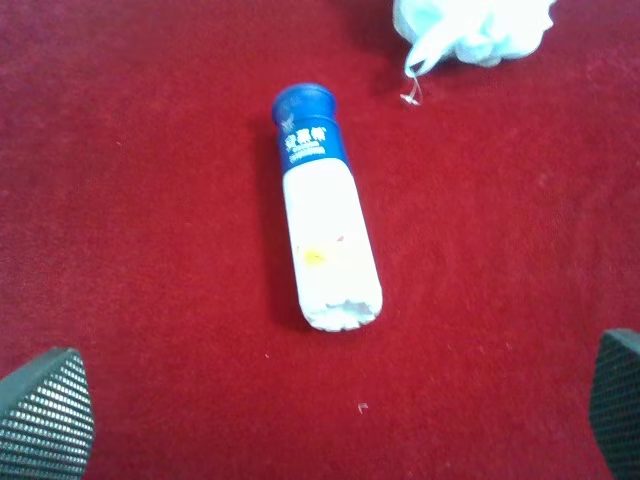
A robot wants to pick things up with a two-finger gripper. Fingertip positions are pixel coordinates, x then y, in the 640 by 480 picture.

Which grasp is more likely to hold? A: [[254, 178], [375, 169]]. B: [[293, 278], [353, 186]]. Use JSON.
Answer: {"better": "A", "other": "too_narrow"}

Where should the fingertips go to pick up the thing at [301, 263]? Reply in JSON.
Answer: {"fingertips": [[270, 214], [369, 201]]}

